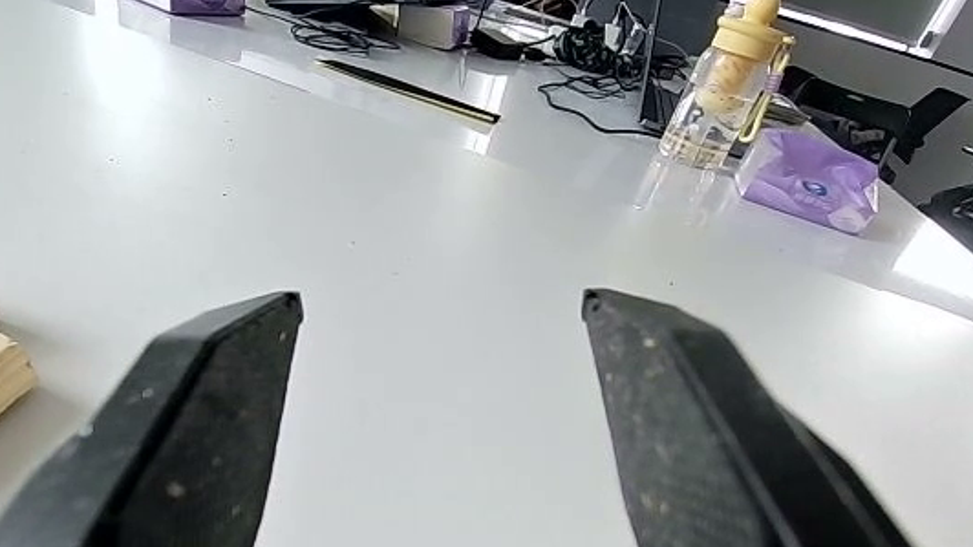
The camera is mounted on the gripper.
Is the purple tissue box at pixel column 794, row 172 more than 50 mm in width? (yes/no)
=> yes
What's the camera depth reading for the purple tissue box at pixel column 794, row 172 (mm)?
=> It's 578 mm away.
